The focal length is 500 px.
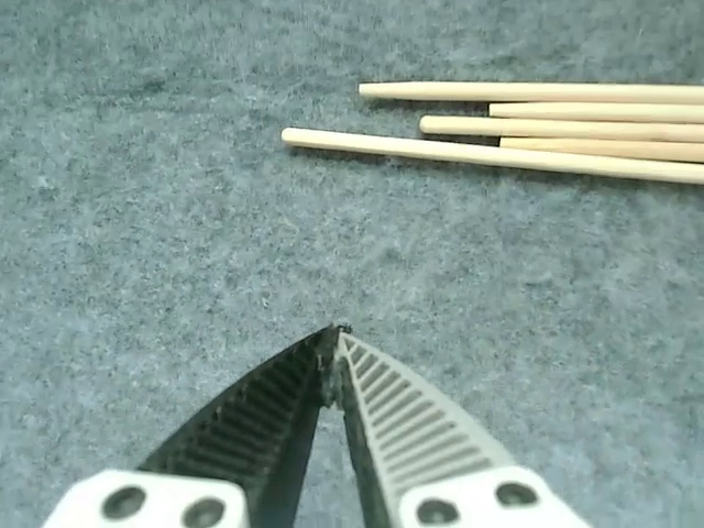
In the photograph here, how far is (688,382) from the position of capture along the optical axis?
0.516 ft

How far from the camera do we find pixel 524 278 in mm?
164

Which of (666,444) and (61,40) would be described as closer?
(666,444)

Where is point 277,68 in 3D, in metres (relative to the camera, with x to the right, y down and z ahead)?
(-0.026, -0.069, 0.175)

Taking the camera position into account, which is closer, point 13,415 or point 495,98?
point 495,98

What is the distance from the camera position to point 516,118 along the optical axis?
16.0cm

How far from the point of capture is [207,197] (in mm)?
182

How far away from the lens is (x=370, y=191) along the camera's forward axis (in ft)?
0.563

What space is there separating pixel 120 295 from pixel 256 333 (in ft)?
0.184

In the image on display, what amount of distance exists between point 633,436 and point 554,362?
3.3cm

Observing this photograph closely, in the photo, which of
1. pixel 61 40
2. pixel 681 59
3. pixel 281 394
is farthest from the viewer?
pixel 61 40

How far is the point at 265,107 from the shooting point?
0.579ft

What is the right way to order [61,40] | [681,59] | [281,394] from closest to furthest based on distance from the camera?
[281,394] → [681,59] → [61,40]

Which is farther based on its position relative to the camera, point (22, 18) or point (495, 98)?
point (22, 18)

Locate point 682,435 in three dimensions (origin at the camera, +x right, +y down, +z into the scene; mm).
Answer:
(105, 54, 158)

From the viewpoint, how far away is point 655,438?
0.159 meters

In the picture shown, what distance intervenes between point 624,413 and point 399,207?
99mm

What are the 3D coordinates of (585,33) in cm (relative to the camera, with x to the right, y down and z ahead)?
(7.4, -7.4, 15.8)

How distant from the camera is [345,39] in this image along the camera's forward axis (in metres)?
0.170

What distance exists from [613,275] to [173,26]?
17.5cm

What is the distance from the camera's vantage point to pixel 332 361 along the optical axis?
4.91 inches

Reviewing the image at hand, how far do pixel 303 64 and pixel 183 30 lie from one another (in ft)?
0.154
